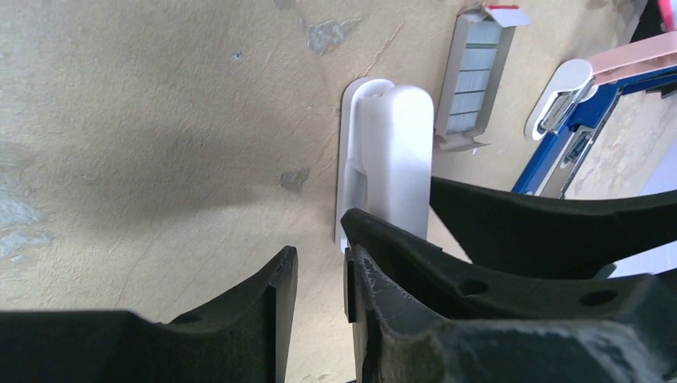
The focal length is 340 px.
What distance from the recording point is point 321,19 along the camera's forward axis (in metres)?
0.14

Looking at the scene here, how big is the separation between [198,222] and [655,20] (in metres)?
0.39

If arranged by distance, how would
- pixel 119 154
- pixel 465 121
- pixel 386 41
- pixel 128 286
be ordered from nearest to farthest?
1. pixel 119 154
2. pixel 128 286
3. pixel 386 41
4. pixel 465 121

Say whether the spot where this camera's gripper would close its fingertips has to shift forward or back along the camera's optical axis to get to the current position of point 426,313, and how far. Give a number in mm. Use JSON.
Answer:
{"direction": "back", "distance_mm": 70}

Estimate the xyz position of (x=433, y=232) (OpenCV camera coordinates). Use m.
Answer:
(0.072, 0.030, 0.276)

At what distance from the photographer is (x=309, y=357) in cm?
25.4

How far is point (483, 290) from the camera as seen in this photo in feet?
0.34

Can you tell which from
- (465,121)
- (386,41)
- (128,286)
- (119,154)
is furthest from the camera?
(465,121)

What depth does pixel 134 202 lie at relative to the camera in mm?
134

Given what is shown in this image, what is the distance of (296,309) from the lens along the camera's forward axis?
8.66 inches

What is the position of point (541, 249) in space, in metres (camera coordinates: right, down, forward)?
(0.090, 0.025, 0.155)

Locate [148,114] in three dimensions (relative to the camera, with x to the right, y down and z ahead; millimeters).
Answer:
(-71, -29, 123)

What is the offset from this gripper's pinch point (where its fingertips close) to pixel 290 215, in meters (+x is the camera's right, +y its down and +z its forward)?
(-0.021, -0.014, 0.034)

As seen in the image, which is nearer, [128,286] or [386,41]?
[128,286]

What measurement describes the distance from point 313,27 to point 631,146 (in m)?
0.55

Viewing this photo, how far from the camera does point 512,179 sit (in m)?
0.32

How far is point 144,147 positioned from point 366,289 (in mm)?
97

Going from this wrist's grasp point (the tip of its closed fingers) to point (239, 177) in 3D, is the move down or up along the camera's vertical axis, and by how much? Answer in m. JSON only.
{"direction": "up", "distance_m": 0.033}

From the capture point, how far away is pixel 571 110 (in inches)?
11.01

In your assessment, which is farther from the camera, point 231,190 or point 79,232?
point 231,190

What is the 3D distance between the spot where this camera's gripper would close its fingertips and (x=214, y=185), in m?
0.06

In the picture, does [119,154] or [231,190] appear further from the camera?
[231,190]

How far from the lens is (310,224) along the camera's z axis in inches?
7.64

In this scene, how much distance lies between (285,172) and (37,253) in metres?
0.10

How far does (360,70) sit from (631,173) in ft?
2.01

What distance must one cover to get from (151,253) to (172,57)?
3.23 inches

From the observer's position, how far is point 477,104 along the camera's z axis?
0.22m
